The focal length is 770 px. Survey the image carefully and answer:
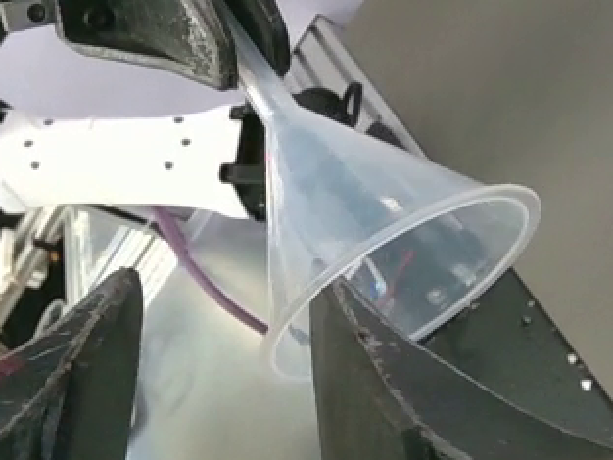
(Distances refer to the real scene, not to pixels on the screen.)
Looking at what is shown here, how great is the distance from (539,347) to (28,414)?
16.37 inches

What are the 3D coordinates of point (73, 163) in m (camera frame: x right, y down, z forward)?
(-0.158, -0.045, 0.508)

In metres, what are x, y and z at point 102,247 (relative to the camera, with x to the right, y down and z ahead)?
(-0.302, 0.026, 1.123)

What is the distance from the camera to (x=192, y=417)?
760 millimetres

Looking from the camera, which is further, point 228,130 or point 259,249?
point 259,249

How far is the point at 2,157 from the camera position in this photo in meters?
0.52

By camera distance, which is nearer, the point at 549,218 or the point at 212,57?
the point at 212,57

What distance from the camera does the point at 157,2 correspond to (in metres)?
0.20

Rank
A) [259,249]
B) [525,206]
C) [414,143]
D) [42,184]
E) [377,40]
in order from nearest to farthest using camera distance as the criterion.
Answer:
1. [525,206]
2. [42,184]
3. [414,143]
4. [377,40]
5. [259,249]

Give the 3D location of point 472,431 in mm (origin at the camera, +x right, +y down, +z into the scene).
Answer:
(16, 20, 78)

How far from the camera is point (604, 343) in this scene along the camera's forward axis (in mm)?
427

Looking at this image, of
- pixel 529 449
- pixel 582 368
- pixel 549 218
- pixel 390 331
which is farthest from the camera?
pixel 549 218

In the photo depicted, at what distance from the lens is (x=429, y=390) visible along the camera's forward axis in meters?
0.09

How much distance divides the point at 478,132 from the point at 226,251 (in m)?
0.34

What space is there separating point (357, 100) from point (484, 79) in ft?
0.41

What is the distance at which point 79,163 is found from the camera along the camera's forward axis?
508 mm

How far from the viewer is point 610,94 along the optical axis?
47.4 centimetres

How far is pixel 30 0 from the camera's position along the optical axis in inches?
9.03

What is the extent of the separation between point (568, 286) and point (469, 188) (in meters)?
0.34

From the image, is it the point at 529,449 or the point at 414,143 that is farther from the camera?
the point at 414,143

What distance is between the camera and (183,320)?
2.781 feet
